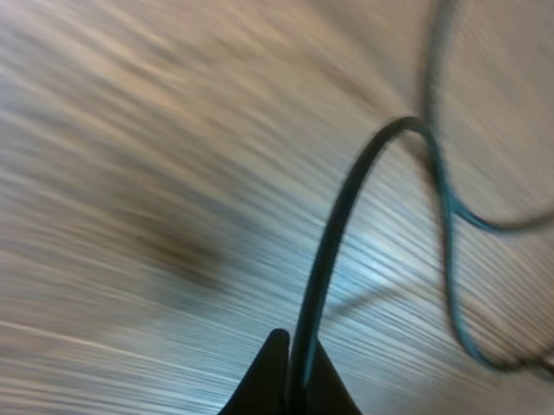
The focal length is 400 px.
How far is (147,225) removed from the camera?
95mm

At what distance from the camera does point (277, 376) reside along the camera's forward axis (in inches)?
2.71

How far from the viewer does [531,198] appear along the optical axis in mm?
151

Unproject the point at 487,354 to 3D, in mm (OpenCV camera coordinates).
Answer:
(95, 67, 172)

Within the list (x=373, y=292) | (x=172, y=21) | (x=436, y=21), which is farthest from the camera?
(x=373, y=292)

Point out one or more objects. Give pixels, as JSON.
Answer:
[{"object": "thin black cable", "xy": [333, 234]}]

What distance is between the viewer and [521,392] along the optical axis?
0.196m

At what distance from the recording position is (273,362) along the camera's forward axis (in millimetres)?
74

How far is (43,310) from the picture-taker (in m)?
0.091

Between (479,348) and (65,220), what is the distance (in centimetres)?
16.7

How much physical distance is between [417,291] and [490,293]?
1.69 inches

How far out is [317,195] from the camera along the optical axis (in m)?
0.111

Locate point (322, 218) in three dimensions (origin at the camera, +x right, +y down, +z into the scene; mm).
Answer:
(13, 3, 114)

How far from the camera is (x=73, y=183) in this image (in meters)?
0.086

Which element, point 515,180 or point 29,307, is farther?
point 515,180

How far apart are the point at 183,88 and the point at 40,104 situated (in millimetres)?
28

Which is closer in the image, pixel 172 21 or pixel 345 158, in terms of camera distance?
pixel 172 21

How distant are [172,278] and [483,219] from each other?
113mm
